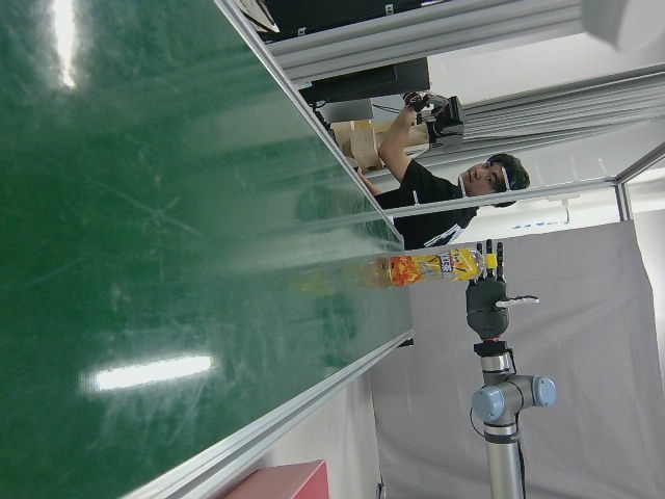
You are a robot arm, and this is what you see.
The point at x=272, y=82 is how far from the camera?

The z-distance from the camera to the point at x=272, y=82 is 37.7 cm.

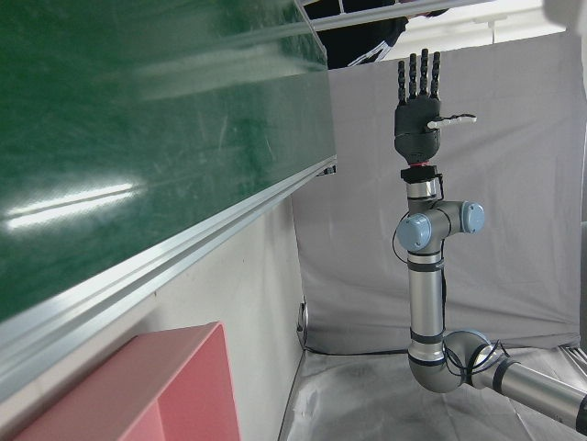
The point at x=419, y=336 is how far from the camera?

The z-distance from the camera to the point at x=419, y=336 is 101.6 cm.

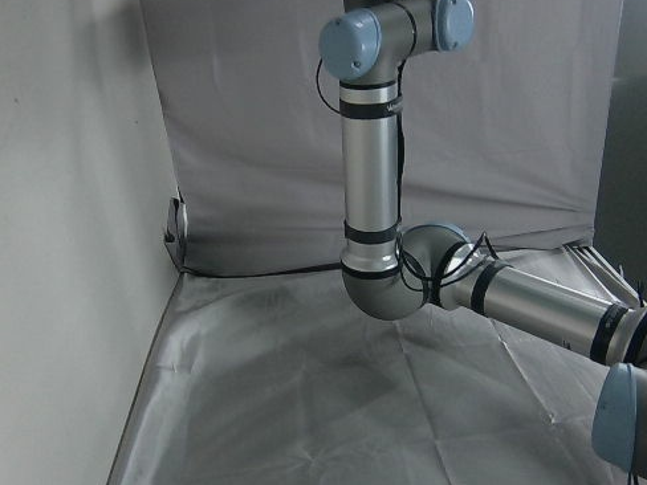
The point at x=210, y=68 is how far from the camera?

The z-distance from the camera to the point at x=210, y=68 is 122.9 cm.

